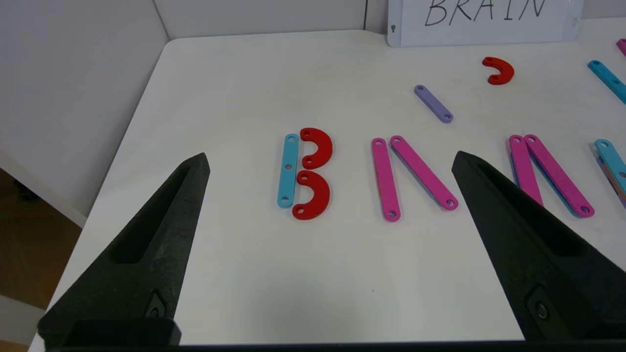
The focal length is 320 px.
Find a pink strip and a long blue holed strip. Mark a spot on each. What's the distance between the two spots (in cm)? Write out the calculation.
Pink strip: at (407, 154), depth ≈ 41.7 cm
Long blue holed strip: at (292, 140), depth ≈ 44.3 cm
Offset across the image ≈ 15.6 cm
Depth offset = 44.3 - 41.7 = 2.6 cm
Straight-line distance = √(offset across the image² + depth offset²) = √(15.6² + 2.6²) = 15.8 cm
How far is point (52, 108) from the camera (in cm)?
37.3
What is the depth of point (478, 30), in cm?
56.9
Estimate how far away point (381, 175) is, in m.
0.40
